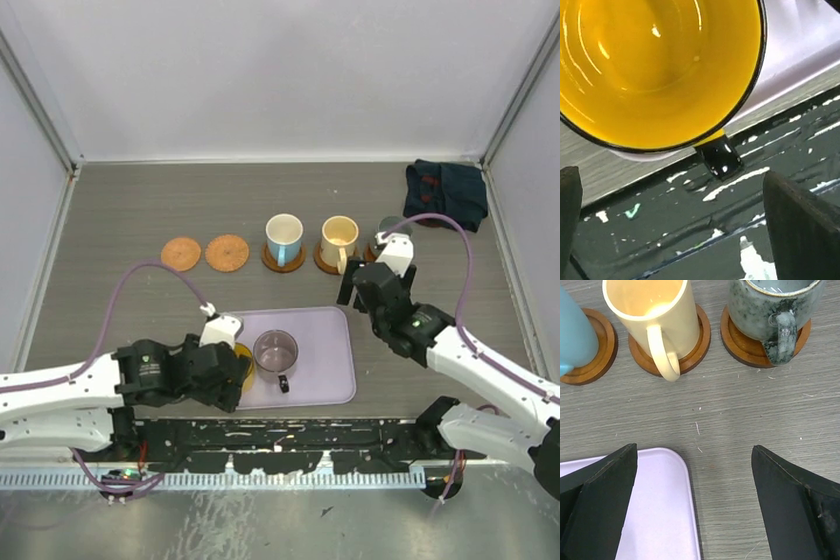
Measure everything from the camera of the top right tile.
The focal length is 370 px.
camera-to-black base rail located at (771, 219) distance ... 13.8 centimetres.
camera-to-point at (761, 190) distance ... 26.4 centimetres.
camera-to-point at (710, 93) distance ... 15.7 centimetres.
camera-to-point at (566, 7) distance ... 14.1 centimetres.
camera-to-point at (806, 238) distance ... 10.2 centimetres.
